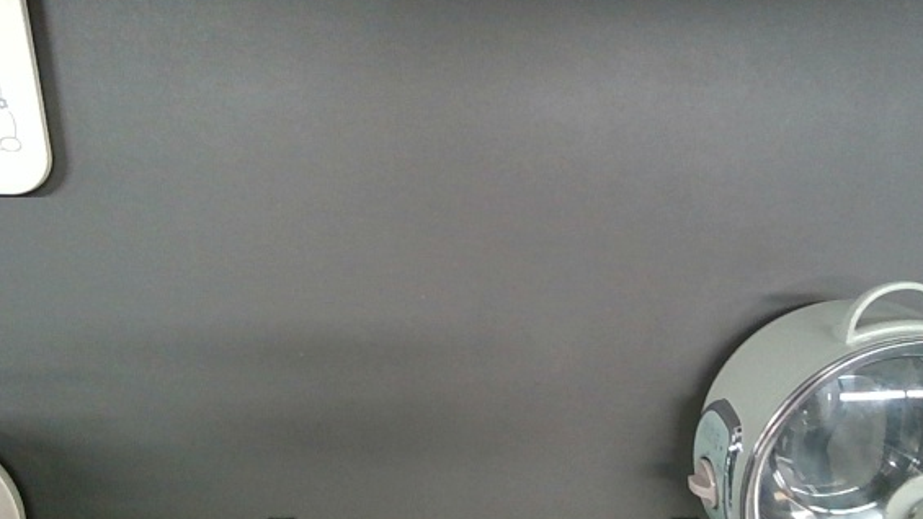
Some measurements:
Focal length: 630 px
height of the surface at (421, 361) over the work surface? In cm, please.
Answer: It's 0.0 cm up.
